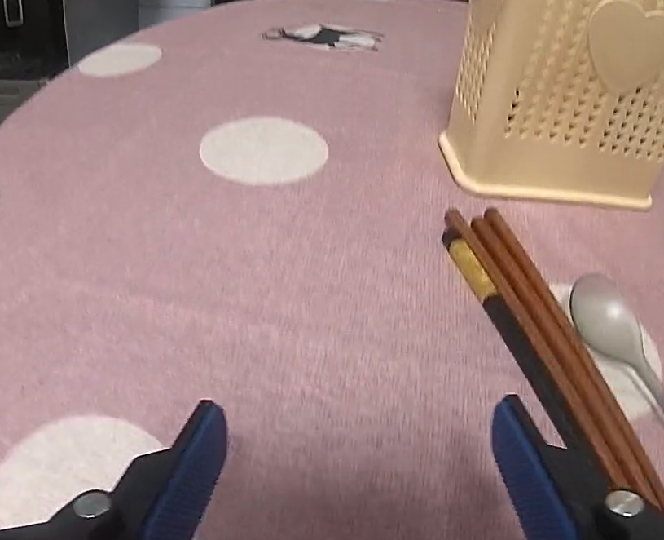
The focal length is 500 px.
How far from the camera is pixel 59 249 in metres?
0.200

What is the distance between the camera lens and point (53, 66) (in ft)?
2.277

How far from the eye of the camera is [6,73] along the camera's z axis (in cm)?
71.0

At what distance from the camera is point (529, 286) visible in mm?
197

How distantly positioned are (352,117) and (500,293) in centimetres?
16.0

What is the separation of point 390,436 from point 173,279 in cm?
10.4

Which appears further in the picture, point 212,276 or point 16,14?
point 16,14

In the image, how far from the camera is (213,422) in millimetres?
107

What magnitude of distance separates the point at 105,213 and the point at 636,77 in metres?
0.264

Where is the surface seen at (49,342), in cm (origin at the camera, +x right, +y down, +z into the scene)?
(-10.6, 2.6, 16.5)

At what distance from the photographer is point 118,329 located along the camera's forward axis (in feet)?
0.566

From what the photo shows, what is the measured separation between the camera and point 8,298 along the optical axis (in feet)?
0.579

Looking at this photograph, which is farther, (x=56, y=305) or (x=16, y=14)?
(x=16, y=14)

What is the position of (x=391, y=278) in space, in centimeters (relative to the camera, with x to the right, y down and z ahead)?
(2.4, 0.3, 20.2)

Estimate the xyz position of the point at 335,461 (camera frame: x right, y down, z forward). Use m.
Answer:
(0.001, 0.058, 0.144)

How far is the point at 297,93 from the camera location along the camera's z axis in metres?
0.321

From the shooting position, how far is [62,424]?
143 millimetres

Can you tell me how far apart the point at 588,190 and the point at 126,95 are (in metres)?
0.300

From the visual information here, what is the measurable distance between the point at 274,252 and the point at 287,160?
72 mm

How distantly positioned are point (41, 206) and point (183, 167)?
0.077 metres

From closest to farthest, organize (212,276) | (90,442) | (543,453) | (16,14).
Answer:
(543,453), (90,442), (212,276), (16,14)

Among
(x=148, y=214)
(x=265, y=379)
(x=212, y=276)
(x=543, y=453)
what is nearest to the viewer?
(x=543, y=453)

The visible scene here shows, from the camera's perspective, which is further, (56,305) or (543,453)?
(56,305)
